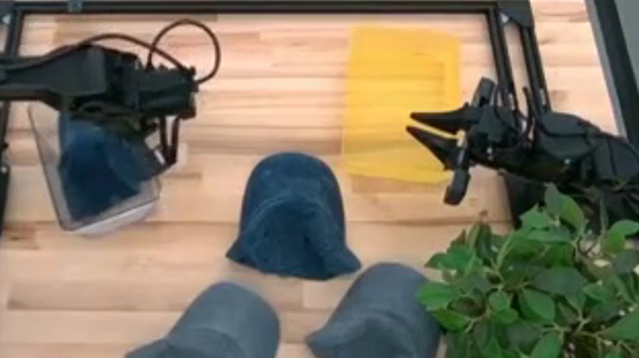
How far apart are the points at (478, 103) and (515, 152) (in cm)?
9.4
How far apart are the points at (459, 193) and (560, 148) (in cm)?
13.4
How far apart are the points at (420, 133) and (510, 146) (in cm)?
11.8
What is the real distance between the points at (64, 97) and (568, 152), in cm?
58.9
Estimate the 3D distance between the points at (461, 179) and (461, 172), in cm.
0.9
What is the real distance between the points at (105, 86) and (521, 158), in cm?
54.5
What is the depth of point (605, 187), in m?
0.847
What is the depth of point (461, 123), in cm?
91.7
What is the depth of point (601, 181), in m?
0.835
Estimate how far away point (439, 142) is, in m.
0.894
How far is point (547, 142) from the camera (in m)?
0.789
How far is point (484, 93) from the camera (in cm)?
90.3
